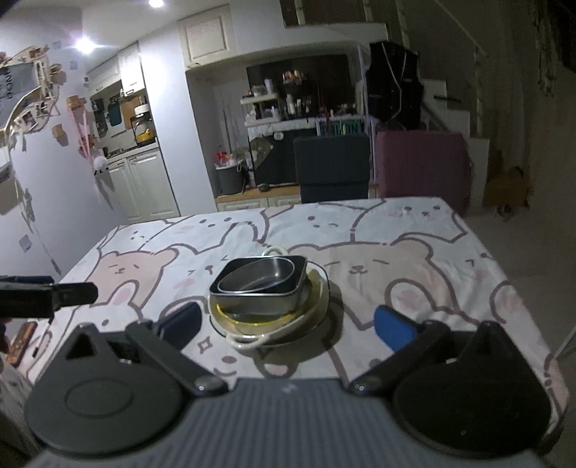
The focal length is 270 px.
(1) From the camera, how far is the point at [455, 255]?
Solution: Depth: 1.6ft.
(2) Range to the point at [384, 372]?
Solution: Estimated at 0.2ft.
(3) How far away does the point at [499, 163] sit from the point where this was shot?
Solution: The point at [499, 163] sits about 7.5ft away.
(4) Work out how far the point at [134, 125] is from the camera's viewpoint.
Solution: 7.8ft.
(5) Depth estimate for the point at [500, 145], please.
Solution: The point at [500, 145] sits about 7.1ft away.
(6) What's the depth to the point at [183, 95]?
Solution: Looks like 6.5ft.
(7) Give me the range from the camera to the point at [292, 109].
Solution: I'd estimate 6.9ft.
